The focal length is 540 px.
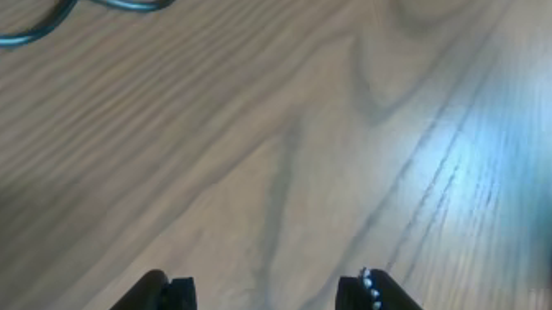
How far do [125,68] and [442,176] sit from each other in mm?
188

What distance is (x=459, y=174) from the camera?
0.319 meters

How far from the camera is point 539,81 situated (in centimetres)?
43.5

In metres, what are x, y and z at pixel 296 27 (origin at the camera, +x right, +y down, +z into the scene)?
(0.011, -0.071, 0.290)

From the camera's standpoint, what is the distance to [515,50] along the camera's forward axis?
43.3cm

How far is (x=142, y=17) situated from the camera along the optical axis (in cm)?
23.3

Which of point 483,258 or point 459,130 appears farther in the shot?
point 459,130

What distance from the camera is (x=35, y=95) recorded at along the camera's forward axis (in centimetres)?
19.2

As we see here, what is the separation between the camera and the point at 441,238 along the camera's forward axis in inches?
11.25

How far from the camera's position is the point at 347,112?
0.285 metres

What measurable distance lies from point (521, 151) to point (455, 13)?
114 mm

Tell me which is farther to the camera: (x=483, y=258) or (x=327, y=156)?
(x=483, y=258)

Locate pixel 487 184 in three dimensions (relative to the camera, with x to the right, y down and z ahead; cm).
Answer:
(12.9, 1.8, 33.0)

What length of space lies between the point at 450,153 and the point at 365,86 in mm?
69

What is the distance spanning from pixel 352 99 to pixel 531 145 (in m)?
0.169

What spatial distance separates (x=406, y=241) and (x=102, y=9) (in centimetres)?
18.0

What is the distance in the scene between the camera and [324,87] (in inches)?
11.12

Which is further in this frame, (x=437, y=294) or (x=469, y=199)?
(x=469, y=199)

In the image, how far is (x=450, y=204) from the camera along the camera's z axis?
30.2 cm

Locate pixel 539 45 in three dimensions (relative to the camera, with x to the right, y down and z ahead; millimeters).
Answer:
(232, -97, 466)

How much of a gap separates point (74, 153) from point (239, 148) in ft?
0.232

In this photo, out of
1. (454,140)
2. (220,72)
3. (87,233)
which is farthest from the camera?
(454,140)

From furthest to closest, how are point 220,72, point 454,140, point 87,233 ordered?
point 454,140, point 220,72, point 87,233
